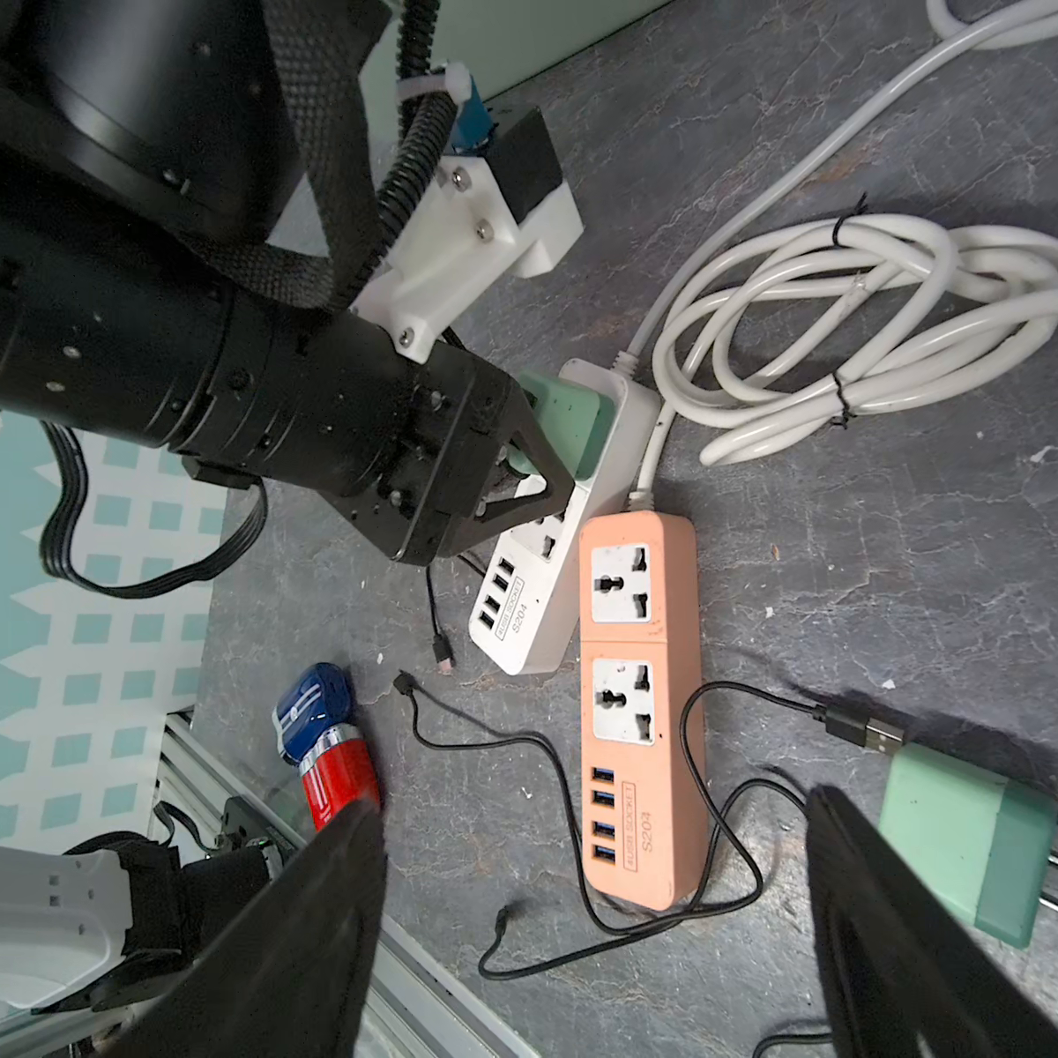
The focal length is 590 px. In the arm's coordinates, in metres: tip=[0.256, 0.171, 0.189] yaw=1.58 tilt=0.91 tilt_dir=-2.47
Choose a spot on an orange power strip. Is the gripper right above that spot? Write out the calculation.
Orange power strip: pixel (644, 813)
Spot straight below the gripper: (868, 736)
Gap right in the picture ≈ -0.088 m
Gap up in the picture ≈ -0.035 m
Picture right, in the arm's axes = (cos(yaw), sin(yaw)) = (cos(1.58), sin(1.58)) = (-0.009, 1.000)
Picture up, in the arm's axes = (-sin(yaw), cos(yaw)) = (-1.000, -0.009)
Move = gap right × picture right + gap up × picture up = -0.088 × (-0.009, 1.000) + (-0.035) × (-1.000, -0.009) = (0.036, -0.088) m
Target = tip + move = (0.256, 0.171) + (0.036, -0.088) = (0.292, 0.083) m
Distance to move = √(0.036² + (-0.088)²) = 0.095 m
Lined up (within 0.02 m)? 0.095 ≥ 0.02, so no
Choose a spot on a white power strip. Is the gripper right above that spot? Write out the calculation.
White power strip: pixel (521, 622)
Spot straight below the gripper: (868, 736)
Gap right in the picture ≈ -0.161 m
Gap up in the picture ≈ 0.042 m
Picture right, in the arm's axes = (cos(yaw), sin(yaw)) = (cos(1.58), sin(1.58)) = (-0.009, 1.000)
Picture up, in the arm's axes = (-sin(yaw), cos(yaw)) = (-1.000, -0.009)
Move = gap right × picture right + gap up × picture up = -0.161 × (-0.009, 1.000) + 0.042 × (-1.000, -0.009) = (-0.041, -0.161) m
Target = tip + move = (0.256, 0.171) + (-0.041, -0.161) = (0.215, 0.010) m
Distance to move = √((-0.041)² + (-0.161)²) = 0.166 m
Lined up (within 0.02 m)? 0.166 ≥ 0.02, so no
